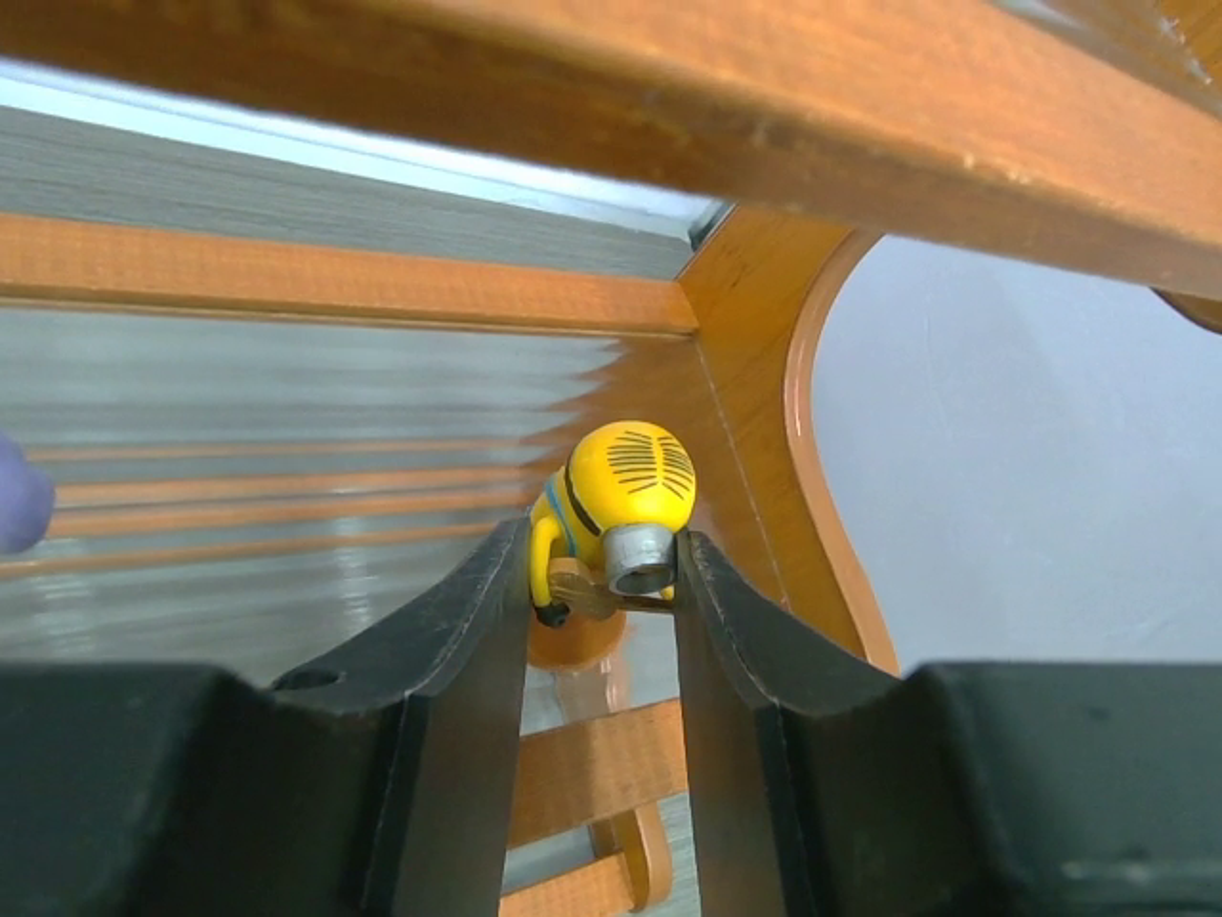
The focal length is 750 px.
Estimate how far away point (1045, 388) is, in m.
0.352
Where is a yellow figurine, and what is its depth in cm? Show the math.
Location: (613, 507)
Endpoints: (612, 425), (612, 589)
Size in the image = 589 − 425 = 164 px
Physical size ≈ 3.2 cm
Depth = focal length × physical size ÷ size in the image = 750 × 3.2 ÷ 164 = 14.6 cm
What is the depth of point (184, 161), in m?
0.372
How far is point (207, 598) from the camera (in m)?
0.274
